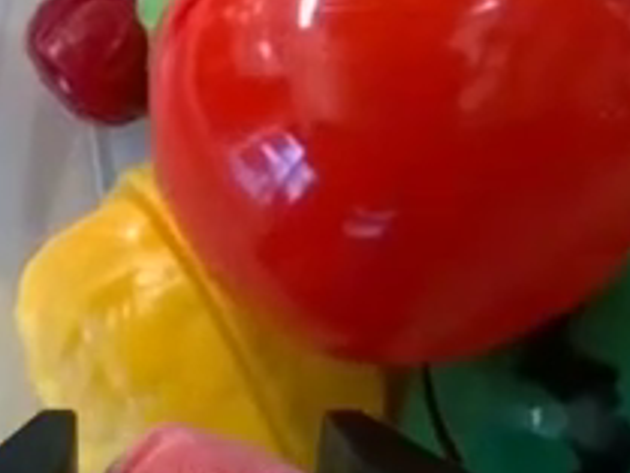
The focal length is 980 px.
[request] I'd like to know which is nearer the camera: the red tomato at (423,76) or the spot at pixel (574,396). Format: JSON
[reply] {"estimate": "red tomato at (423,76)"}
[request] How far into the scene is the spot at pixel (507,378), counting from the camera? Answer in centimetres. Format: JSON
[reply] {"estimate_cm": 11.7}
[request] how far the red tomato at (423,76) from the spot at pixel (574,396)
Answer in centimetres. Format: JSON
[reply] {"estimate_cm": 4.3}
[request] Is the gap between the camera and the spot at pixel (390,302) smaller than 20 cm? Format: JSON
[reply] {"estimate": true}
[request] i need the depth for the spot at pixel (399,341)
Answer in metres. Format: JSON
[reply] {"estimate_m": 0.106}
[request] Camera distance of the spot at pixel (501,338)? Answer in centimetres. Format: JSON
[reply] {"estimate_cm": 11.1}
